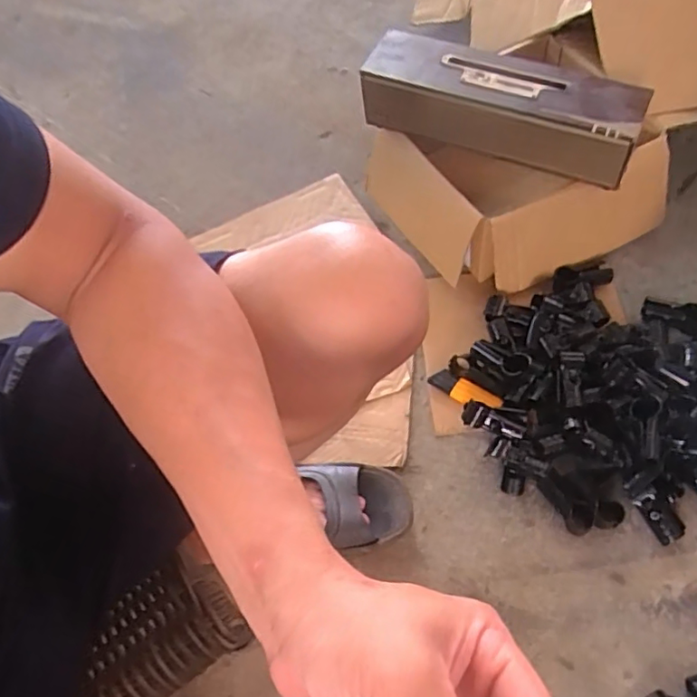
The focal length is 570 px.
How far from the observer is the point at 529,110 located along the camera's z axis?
2.442ft

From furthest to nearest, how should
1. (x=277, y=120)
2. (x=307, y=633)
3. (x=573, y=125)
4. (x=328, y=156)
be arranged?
1. (x=277, y=120)
2. (x=328, y=156)
3. (x=573, y=125)
4. (x=307, y=633)

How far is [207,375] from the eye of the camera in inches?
12.44

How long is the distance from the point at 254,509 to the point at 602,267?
0.726m

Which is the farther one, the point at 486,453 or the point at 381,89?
the point at 381,89

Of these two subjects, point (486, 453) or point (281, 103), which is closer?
point (486, 453)

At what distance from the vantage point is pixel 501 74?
781 millimetres

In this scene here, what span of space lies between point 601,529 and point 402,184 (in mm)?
627

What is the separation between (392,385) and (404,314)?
16.49 inches

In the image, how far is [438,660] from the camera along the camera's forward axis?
219 mm

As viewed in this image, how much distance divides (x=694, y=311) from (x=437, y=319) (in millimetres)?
372

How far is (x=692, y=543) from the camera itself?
0.634m

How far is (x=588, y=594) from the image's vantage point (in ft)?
2.054

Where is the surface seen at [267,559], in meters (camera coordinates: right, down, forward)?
(-0.036, 0.098, 0.262)

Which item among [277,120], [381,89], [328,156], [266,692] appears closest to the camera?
[266,692]

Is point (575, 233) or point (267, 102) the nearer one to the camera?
point (575, 233)

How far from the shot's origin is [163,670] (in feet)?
1.541

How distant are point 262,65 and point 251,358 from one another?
1162 millimetres

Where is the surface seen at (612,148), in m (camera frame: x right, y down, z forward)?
(0.344, -0.259, 0.712)

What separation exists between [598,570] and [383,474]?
0.940 feet

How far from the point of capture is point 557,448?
0.698 meters

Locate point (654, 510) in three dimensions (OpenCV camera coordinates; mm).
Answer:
(363, 192, 622)

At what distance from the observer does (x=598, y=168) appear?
2.433 feet
